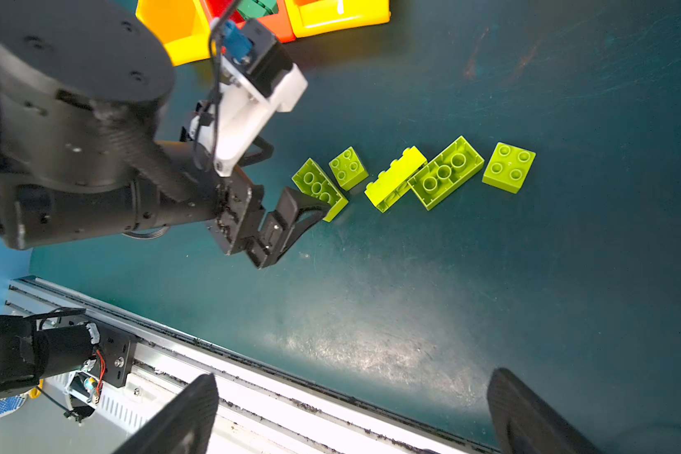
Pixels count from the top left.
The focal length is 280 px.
The along-axis distance from the fingertips to the bricks seen at column 447, row 172 works out to 20.9 cm.
Lining the jaws up with the bricks seen at column 447, row 172 requires a translation of 9.8 cm to the right and 2.2 cm up.
